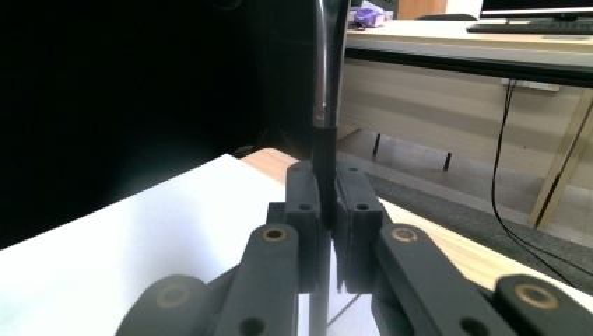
the surface at (484, 65) depth (from camera): 808mm
depth reading for the surface at (416, 104): 1364mm
further back: the surface at (228, 240) or the surface at (87, 189): the surface at (87, 189)
